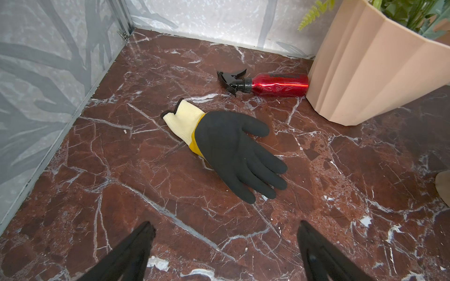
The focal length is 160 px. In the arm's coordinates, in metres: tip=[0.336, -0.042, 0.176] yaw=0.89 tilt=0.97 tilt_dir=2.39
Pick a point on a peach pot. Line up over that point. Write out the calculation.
Peach pot: at (377, 65)
Going straight down, the gripper lands at: (213, 230)
Error right in the image ≈ 0.213 m
Error up in the image ≈ 0.184 m
Image right, in the arm's axes = (cos(yaw), sin(yaw)) = (cos(0.89), sin(0.89)) = (0.629, 0.777)
Image up, in the arm's axes = (-sin(yaw), cos(yaw)) = (-0.777, 0.629)
Move = error right × image right + error up × image up = 0.213 × (0.629, 0.777) + 0.184 × (-0.777, 0.629) = (-0.009, 0.281) m
New position = tip + move = (0.336, -0.042) + (-0.009, 0.281) = (0.327, 0.239) m
Length of the move = √((-0.009)² + 0.281²) = 0.281 m
Lined up already (within 0.02 m)? 0.281 ≥ 0.02, so no
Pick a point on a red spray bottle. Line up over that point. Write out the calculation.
Red spray bottle: at (268, 84)
Going straight down, the gripper lands at: (213, 230)
Error right in the image ≈ 0.104 m
Error up in the image ≈ 0.248 m
Image right, in the arm's axes = (cos(yaw), sin(yaw)) = (cos(0.89), sin(0.89)) = (0.629, 0.777)
Image up, in the arm's axes = (-sin(yaw), cos(yaw)) = (-0.777, 0.629)
Move = error right × image right + error up × image up = 0.104 × (0.629, 0.777) + 0.248 × (-0.777, 0.629) = (-0.127, 0.237) m
New position = tip + move = (0.336, -0.042) + (-0.127, 0.237) = (0.209, 0.195) m
Length of the move = √((-0.127)² + 0.237²) = 0.269 m
Lined up already (within 0.02 m)? 0.269 ≥ 0.02, so no
